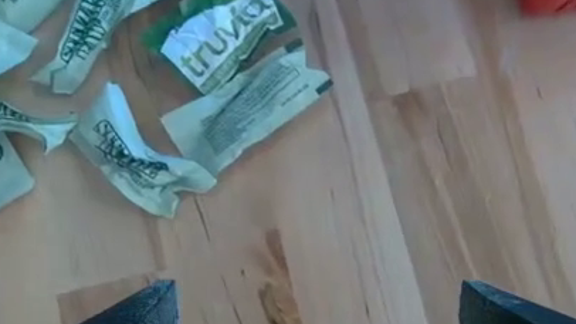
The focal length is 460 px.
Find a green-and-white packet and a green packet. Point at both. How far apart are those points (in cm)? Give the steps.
Green-and-white packet: pixel (149, 175), depth ≈ 17.1 cm
Green packet: pixel (209, 37), depth ≈ 17.5 cm
Offset in the image plane ≈ 5.7 cm
Depth offset = 17.5 - 17.1 = 0.4 cm
Straight-line distance = √(offset in the image plane² + depth offset²) = √(5.7² + 0.4²) = 5.7 cm
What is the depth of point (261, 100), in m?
0.17
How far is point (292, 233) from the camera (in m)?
0.17
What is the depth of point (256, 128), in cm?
17.2
